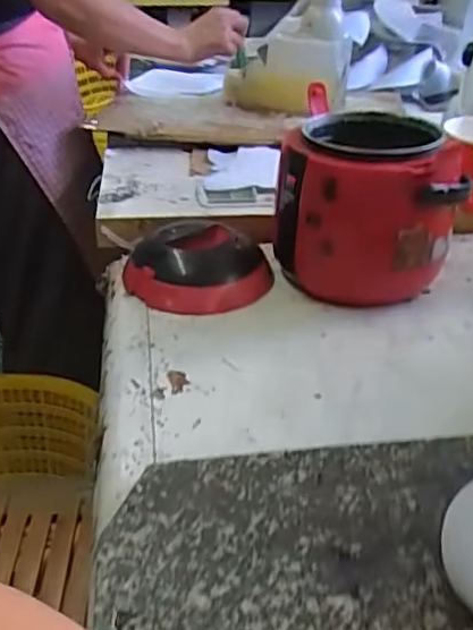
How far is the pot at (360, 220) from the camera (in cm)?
69.9
